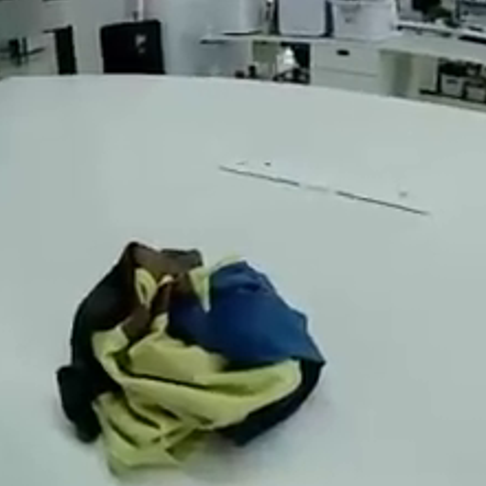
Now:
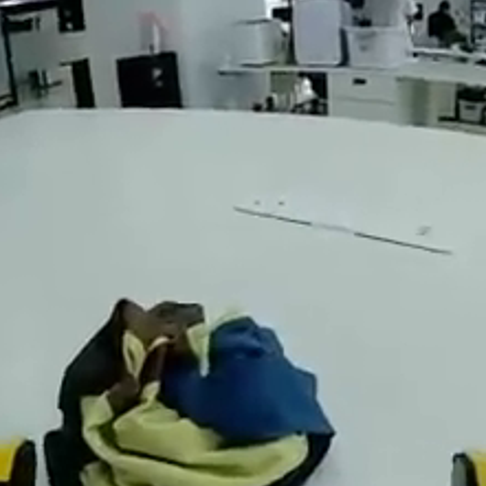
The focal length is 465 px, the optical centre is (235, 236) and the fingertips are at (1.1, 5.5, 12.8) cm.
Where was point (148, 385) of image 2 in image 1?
[158, 317]
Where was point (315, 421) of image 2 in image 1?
[307, 350]
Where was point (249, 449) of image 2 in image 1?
[251, 371]
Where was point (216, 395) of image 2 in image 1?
[219, 326]
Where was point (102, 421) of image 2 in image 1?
[118, 348]
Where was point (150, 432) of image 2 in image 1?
[165, 355]
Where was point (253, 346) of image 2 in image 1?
[252, 282]
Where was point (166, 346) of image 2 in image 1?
[171, 284]
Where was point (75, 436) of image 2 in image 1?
[89, 367]
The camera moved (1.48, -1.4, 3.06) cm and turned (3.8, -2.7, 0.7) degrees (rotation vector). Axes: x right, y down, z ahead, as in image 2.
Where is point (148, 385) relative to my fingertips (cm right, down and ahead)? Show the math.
Same point in image 1: (158, 317)
Lens distortion: too large to triangulate
Estimated depth ≈ 24.2 cm
Right of the camera ≈ -4.8 cm
Down from the camera ≈ 8.2 cm
Offset = (right, down, depth) - fingertips = (-4.8, 8.2, 24.2) - (1.1, 5.5, 12.8) = (-5.9, 2.7, 11.4) cm
Would the fingertips close on that exact spot? no
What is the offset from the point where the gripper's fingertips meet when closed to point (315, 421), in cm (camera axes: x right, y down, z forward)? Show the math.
Same point in image 1: (307, 350)
Lens distortion: too large to triangulate
Estimated depth ≈ 23.6 cm
Right of the camera ≈ 4.3 cm
Down from the camera ≈ 10.0 cm
Offset = (right, down, depth) - fingertips = (4.3, 10.0, 23.6) - (1.1, 5.5, 12.8) = (3.2, 4.5, 10.8) cm
Would the fingertips close on that exact spot? no
